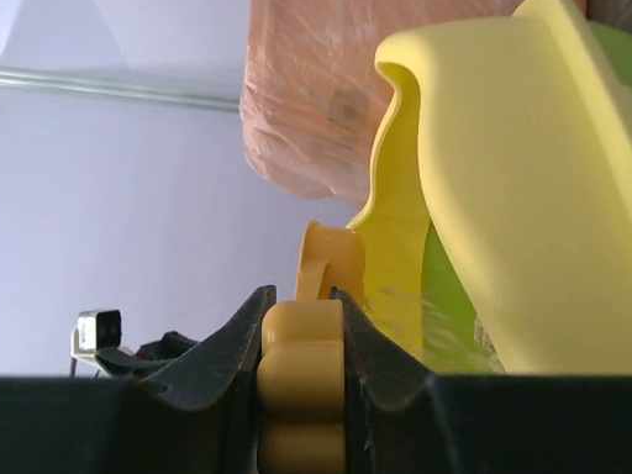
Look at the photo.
In this picture, how far from the camera is the point at x=426, y=41, in inches? Use a full sentence. The distance from the camera to the point at x=426, y=41 is 9.3 inches.
How far off is the point at x=278, y=386 from whoever took this picture, in inches? Use a full sentence. The photo places the point at x=278, y=386 at a depth of 3.7 inches.
Estimate depth: the point at x=326, y=384. Give it in inches. Use a full sentence. The distance from the camera to the point at x=326, y=384 is 3.7 inches.
What is the distance between the camera and the point at x=126, y=21, in inches? Use a full sentence. The z-distance from the camera to the point at x=126, y=21 is 32.5 inches.
What's the spatial distance between the point at x=126, y=21 and the point at x=326, y=384, in inches? Use a full sentence. The actual distance between the point at x=126, y=21 and the point at x=326, y=384 is close to 35.3 inches.
How far is the point at x=82, y=303 from where the picture was taken, in inches? Use a full sentence. From the viewpoint of this photo, the point at x=82, y=303 is 36.6 inches away.
The point at x=194, y=16 is less than 70 inches from camera, true? Yes.
